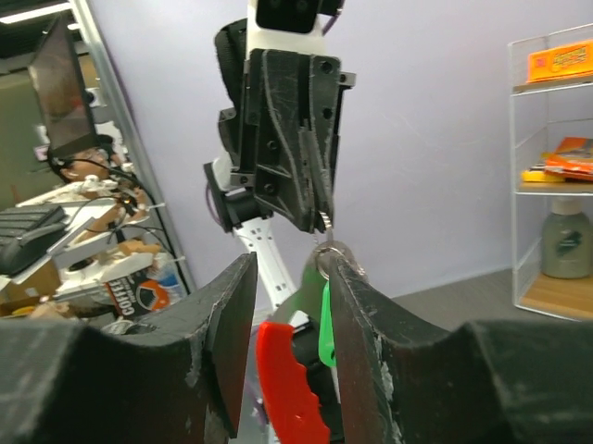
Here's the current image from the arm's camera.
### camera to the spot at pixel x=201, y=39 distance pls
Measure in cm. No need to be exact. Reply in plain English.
The spot at pixel x=201, y=39 has a depth from the camera of 69 cm.

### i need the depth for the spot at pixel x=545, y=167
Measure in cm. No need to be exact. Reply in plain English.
As far as I can tell, the spot at pixel x=545, y=167 is 58 cm from the camera.

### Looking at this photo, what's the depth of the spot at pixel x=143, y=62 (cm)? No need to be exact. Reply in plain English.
The spot at pixel x=143, y=62 lies at roughly 70 cm from the camera.

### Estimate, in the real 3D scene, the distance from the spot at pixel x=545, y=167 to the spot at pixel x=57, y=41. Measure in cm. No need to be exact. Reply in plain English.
The spot at pixel x=545, y=167 and the spot at pixel x=57, y=41 are 82 cm apart.

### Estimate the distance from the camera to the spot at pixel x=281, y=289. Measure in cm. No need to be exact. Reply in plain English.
Looking through the camera, the spot at pixel x=281, y=289 is about 57 cm away.

